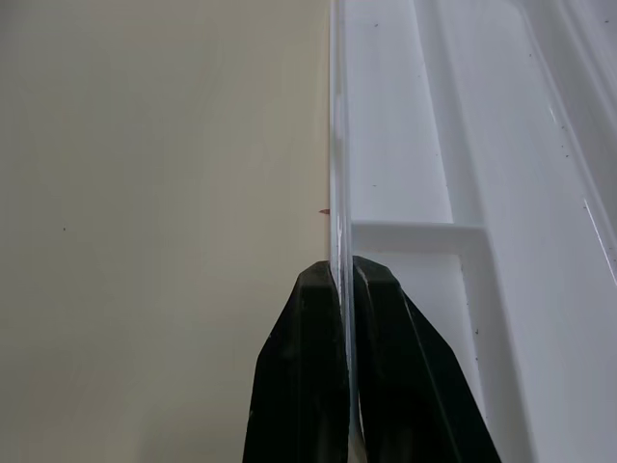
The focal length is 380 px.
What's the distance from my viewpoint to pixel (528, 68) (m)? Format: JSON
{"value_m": 0.143}
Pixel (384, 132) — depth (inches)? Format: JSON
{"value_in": 5.1}
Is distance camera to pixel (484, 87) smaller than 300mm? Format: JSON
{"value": true}
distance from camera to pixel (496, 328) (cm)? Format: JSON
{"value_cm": 10.3}
